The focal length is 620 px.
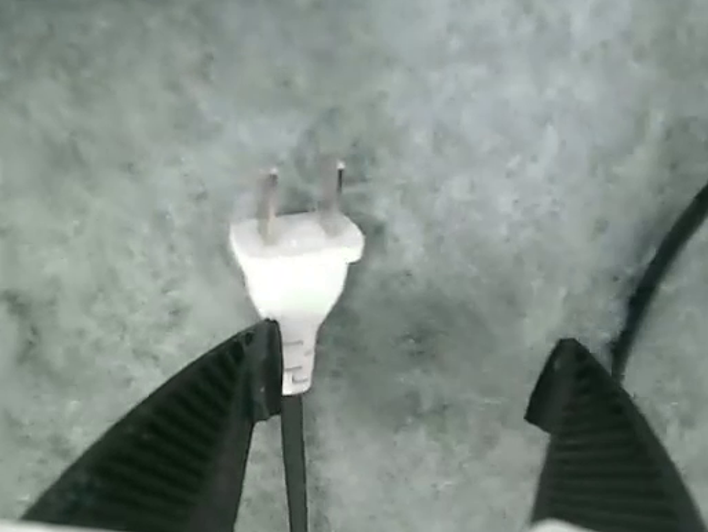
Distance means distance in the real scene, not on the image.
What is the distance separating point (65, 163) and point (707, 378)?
0.513 feet

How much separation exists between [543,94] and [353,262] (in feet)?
0.170

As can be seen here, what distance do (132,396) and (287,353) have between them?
40 mm

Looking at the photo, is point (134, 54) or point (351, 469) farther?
point (351, 469)

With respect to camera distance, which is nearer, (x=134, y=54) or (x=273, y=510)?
(x=134, y=54)

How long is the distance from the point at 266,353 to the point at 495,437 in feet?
0.242

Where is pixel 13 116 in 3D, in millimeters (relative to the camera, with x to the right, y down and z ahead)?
(-65, -28, 116)

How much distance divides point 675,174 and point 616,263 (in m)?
0.023

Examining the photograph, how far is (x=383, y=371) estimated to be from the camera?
14.8 cm

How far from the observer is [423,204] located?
131 mm

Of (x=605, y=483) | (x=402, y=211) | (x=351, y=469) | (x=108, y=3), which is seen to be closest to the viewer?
(x=605, y=483)

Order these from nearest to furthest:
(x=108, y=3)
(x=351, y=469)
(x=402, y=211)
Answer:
(x=108, y=3) → (x=402, y=211) → (x=351, y=469)

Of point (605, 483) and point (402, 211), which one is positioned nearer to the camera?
point (605, 483)

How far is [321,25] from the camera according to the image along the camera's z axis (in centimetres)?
11.4

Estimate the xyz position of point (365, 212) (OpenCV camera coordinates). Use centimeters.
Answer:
(0.2, -1.1, 13.1)

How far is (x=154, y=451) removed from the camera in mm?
90

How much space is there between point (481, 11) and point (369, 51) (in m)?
0.022

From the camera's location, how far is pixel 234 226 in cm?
12.3

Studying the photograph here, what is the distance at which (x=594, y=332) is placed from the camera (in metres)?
0.148

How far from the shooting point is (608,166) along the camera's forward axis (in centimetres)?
13.1

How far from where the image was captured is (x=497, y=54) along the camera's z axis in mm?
120

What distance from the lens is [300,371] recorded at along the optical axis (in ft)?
0.452

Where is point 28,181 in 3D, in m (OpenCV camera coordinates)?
(-0.064, -0.017, 0.121)
